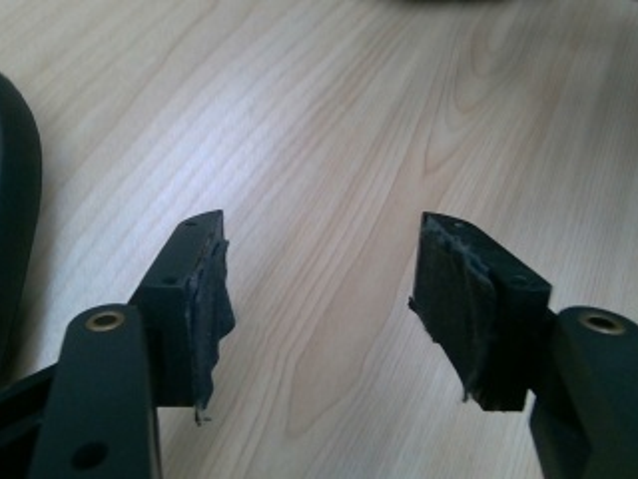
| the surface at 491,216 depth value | 0.21 metres |
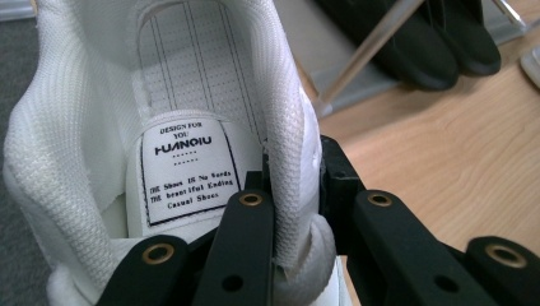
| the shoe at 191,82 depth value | 0.16 metres |
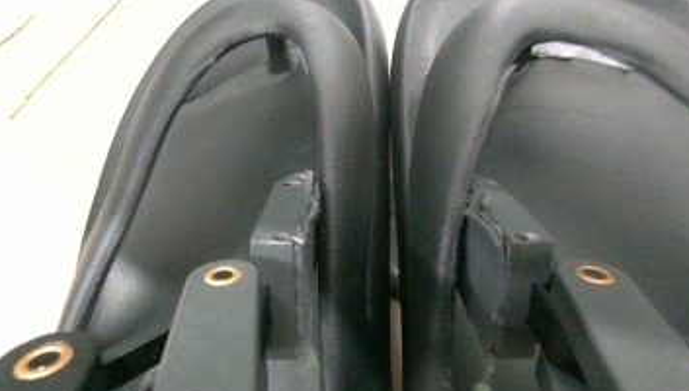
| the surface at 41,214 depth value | 0.20 metres |
